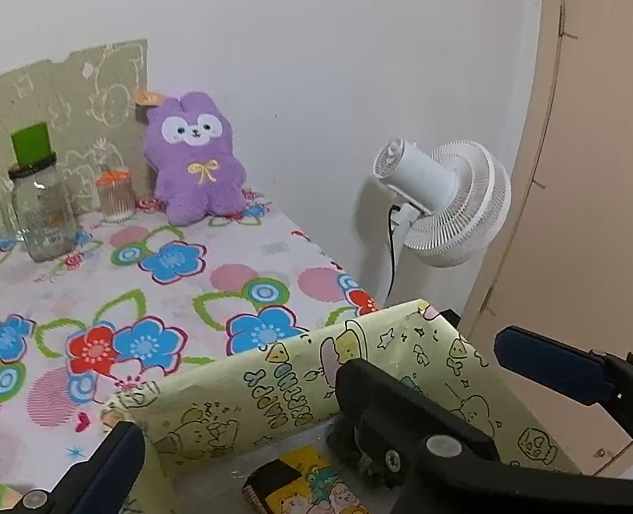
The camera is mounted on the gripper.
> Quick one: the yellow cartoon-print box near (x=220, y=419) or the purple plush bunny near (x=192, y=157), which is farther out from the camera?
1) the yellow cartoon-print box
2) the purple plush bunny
2)
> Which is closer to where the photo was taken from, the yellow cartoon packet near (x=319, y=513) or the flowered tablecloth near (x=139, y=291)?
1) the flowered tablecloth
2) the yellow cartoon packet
2)
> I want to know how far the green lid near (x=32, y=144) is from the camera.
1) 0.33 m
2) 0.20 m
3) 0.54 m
1)
